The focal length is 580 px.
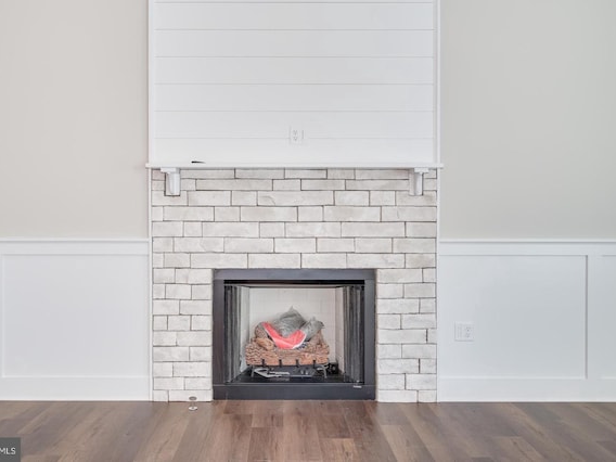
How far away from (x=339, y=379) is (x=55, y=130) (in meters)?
2.22

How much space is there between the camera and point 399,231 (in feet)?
11.3

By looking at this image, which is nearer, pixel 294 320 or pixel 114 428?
pixel 114 428

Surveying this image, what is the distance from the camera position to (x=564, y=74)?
11.3 ft

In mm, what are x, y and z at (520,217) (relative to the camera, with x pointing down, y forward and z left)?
(-79, 3461, -1242)

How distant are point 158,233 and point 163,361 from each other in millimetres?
746

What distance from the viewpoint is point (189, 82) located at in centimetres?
338

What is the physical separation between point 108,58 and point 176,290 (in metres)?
1.41

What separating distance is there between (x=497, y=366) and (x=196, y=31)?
2616 mm

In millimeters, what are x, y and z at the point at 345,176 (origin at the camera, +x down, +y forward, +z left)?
(-321, 3433, -219)

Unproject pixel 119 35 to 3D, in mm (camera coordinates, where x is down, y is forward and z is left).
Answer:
(-1137, 3367, 1093)

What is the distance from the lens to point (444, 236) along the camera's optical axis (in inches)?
136

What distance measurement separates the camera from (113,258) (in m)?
3.40

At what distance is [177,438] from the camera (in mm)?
2772

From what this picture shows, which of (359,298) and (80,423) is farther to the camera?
(359,298)

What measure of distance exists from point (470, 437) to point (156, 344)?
1.78 m

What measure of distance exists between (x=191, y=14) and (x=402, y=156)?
1476mm

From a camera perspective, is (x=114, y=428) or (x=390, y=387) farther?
(x=390, y=387)

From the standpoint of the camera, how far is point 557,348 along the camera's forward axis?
3465mm

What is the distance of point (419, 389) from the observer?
342cm

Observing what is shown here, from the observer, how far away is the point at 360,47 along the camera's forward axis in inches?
134
